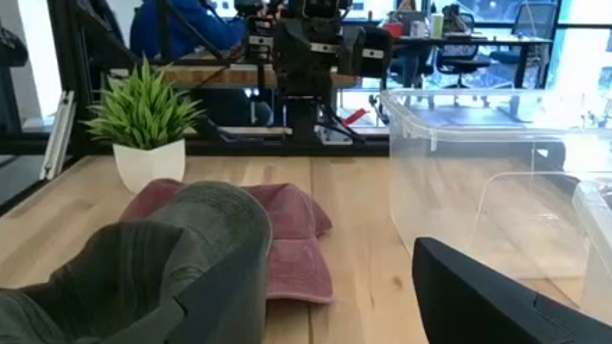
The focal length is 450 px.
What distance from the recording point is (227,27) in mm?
1997

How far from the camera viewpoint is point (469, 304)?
0.078m

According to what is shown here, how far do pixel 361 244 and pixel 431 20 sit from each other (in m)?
3.926

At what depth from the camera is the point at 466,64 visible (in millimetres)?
4375

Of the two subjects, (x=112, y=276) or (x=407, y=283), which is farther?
(x=407, y=283)

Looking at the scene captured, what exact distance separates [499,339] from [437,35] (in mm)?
4261

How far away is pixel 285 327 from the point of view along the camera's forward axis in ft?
1.163

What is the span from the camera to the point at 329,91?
72.9cm

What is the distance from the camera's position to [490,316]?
0.071 metres

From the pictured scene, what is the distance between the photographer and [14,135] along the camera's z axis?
0.775 metres

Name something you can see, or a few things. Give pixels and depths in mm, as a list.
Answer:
- person (190, 7): 1963 mm

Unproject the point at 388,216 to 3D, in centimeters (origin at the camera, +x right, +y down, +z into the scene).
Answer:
(9.9, 5.4, 54.2)

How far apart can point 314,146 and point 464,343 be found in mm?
679

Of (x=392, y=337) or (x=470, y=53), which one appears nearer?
(x=392, y=337)

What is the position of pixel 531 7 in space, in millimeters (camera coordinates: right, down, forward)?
(2135, -1553, 4303)

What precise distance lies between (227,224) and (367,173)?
0.350 m

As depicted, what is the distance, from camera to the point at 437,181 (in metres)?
0.375

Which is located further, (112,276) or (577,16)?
(577,16)
